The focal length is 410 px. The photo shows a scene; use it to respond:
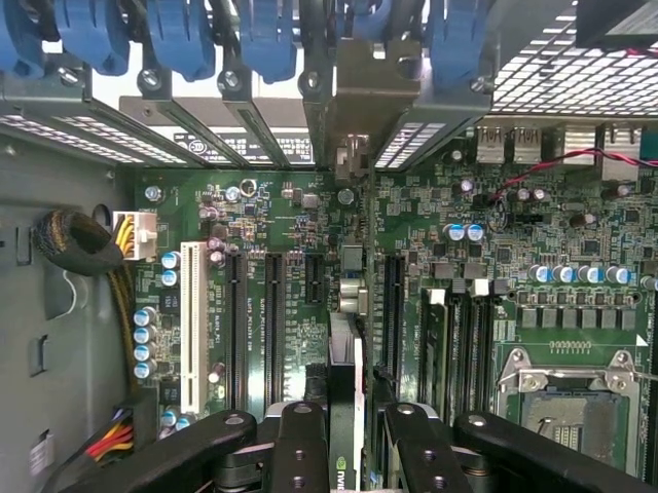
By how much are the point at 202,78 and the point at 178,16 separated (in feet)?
0.052

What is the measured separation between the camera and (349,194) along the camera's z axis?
20.9cm

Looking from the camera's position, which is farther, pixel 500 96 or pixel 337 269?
pixel 337 269

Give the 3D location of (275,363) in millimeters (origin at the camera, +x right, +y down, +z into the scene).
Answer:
(-28, 59, 213)

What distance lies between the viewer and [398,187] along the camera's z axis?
210 millimetres

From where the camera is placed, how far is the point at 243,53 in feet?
0.296

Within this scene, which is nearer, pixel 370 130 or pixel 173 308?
pixel 370 130

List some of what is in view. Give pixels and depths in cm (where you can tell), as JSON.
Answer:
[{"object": "gpu", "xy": [344, 385]}, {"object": "green motherboard", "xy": [279, 195], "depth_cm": 21.0}]

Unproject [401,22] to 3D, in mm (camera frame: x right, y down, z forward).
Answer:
(16, -51, 89)

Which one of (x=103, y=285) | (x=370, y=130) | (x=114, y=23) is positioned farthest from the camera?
(x=103, y=285)

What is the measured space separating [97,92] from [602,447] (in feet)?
0.907

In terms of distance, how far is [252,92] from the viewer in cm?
10.2

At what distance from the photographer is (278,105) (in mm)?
109

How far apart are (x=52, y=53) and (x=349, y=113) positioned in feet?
0.246

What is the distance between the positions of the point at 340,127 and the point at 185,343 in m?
0.136

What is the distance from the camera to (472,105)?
10.1 cm

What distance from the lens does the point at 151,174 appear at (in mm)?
210

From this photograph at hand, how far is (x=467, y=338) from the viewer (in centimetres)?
21.0
